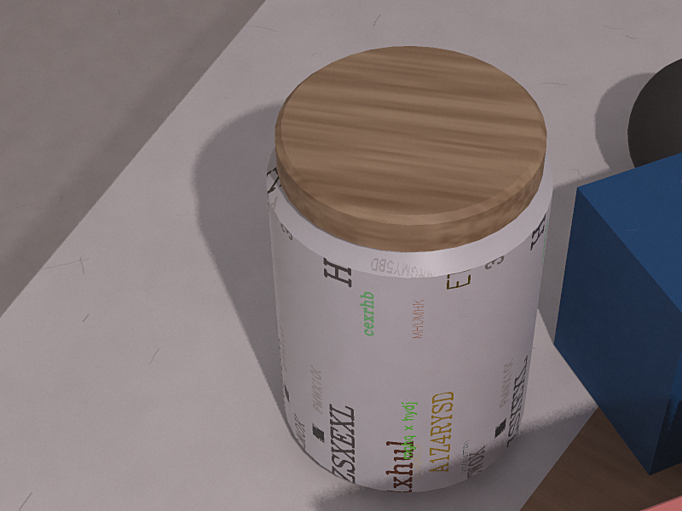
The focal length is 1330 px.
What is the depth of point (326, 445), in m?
0.464
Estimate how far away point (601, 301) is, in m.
0.468
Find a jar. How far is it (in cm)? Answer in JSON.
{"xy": [407, 262], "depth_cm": 38.7}
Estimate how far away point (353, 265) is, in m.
0.390
